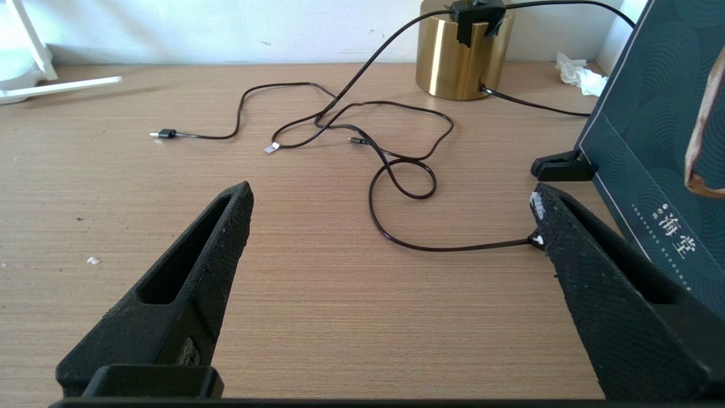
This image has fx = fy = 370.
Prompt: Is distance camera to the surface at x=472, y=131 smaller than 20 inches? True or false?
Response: true

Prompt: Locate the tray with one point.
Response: No tray in view, so I can't say.

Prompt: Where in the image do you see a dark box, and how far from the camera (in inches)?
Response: x=651, y=113, 11.5 inches

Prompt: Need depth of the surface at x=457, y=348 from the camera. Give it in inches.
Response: The depth is 10.3 inches.

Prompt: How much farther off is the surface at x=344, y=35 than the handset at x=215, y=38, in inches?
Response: I can't find the handset in this picture.

